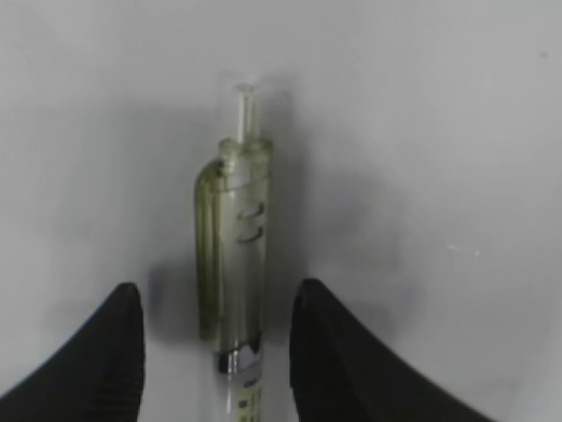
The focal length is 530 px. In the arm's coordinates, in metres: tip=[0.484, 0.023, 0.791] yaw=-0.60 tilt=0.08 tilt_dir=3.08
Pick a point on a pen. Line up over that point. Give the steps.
Pen: at (234, 270)
Going straight down, the gripper lands at: (213, 296)
Gap right in the picture ≈ 0.005 m
Gap up in the picture ≈ 0.013 m
Picture right, in the arm's axes = (cos(yaw), sin(yaw)) = (cos(-0.60), sin(-0.60)) = (0.825, -0.565)
Picture up, in the arm's axes = (-sin(yaw), cos(yaw)) = (0.565, 0.825)
Move = gap right · picture right + gap up · picture up = 0.005 · (0.825, -0.565) + 0.013 · (0.565, 0.825) = (0.011, 0.008) m
Target = tip + move = (0.484, 0.023) + (0.011, 0.008) = (0.495, 0.031) m
Distance to move = √(0.011² + 0.008²) = 0.014 m
Lined up to begin with (within 0.02 m)? 0.014 < 0.02, so yes
